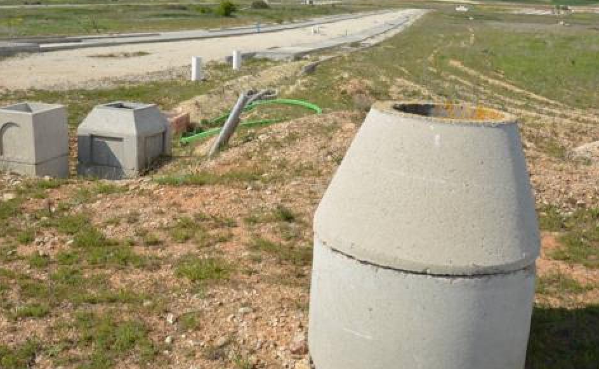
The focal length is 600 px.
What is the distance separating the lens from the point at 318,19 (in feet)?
207

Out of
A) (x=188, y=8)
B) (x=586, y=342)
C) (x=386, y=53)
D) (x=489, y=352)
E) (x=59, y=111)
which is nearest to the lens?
(x=489, y=352)

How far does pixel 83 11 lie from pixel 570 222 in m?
61.5

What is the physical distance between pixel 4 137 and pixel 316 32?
35.9 meters

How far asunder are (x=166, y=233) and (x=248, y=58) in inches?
825

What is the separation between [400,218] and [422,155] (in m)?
0.42

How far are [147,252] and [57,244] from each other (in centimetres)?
109

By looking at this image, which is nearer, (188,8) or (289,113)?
(289,113)

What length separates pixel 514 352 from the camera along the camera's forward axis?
386 cm

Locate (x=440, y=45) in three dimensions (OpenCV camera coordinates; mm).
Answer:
(8698, -8628, 37409)

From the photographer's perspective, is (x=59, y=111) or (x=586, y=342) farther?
(x=59, y=111)

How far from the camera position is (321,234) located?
13.1 ft

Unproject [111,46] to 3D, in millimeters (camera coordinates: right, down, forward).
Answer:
(-9760, -7183, 31200)

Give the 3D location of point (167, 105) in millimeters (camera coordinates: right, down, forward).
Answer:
(-3735, -2240, 17037)

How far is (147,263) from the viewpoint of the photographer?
6.33 meters

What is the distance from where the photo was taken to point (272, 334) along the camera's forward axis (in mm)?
4901

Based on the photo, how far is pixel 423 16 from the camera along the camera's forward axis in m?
73.6

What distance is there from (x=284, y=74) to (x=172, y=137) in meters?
9.74

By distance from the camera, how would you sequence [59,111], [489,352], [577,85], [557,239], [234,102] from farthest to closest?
[577,85] > [234,102] > [59,111] > [557,239] > [489,352]

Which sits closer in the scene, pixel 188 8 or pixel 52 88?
pixel 52 88

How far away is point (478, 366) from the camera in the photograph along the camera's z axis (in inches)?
146

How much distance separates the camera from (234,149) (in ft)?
34.9

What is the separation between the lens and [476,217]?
11.8 ft
